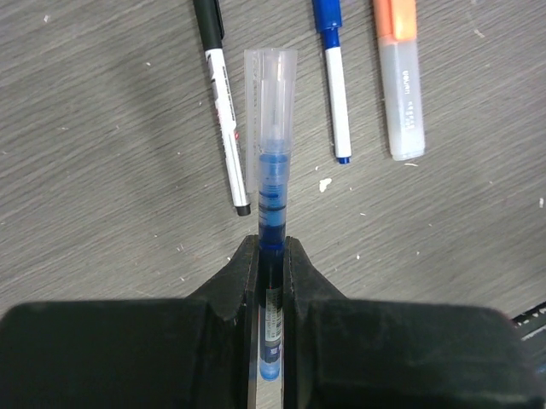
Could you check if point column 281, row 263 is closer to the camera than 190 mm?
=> yes
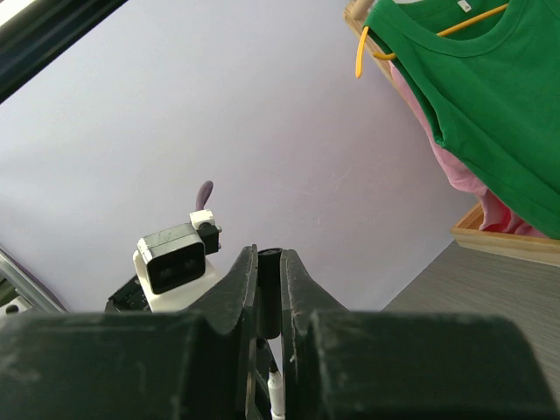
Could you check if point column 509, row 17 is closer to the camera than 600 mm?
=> yes
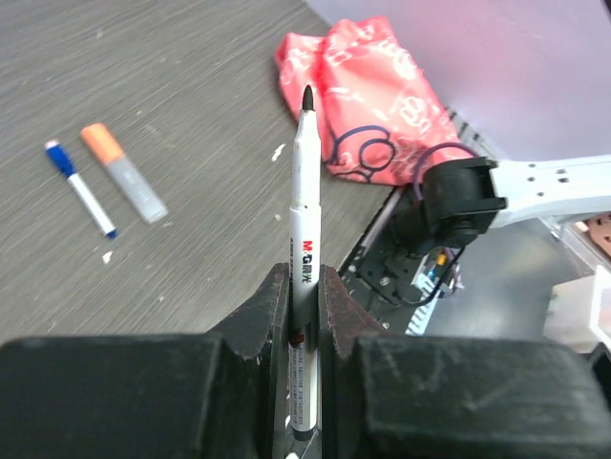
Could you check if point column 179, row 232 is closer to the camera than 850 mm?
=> yes
